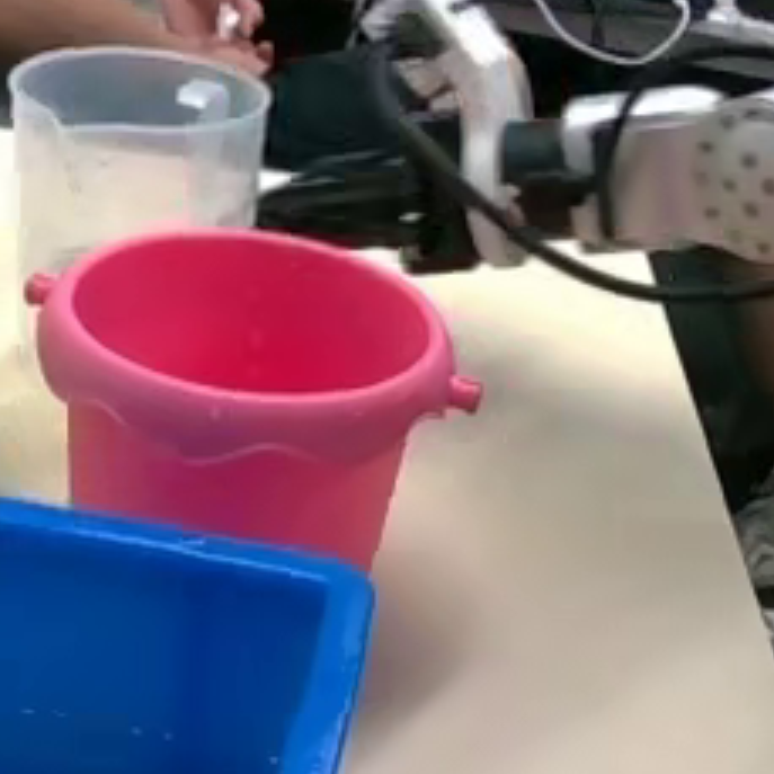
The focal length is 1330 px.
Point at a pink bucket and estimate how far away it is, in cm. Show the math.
Pixel: (214, 447)
Edges: (38, 341), (418, 422)
Size in pixels = sqrt((418 - 38)^2 + (422 - 341)^2) = 389 px
Actual size: about 10.1 cm
Depth = focal length * actual size / size in pixels = 1330 * 10.1 / 389 = 34.5 cm
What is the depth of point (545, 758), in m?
0.382
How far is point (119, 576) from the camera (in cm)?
29.6
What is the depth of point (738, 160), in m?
0.451
